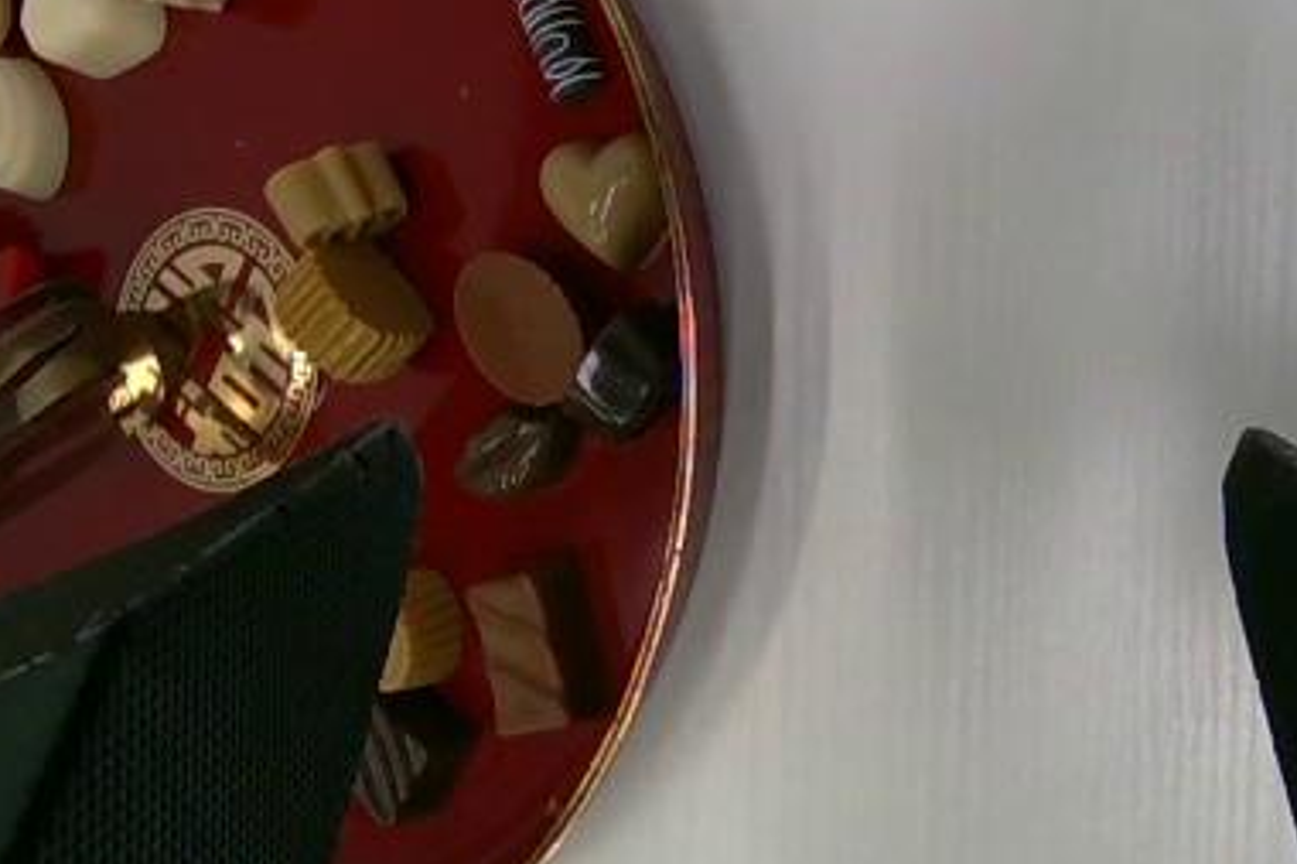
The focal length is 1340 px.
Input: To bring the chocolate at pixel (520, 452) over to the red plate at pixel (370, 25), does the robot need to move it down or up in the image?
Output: Up
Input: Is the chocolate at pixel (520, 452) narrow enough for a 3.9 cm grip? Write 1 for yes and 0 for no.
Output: 1
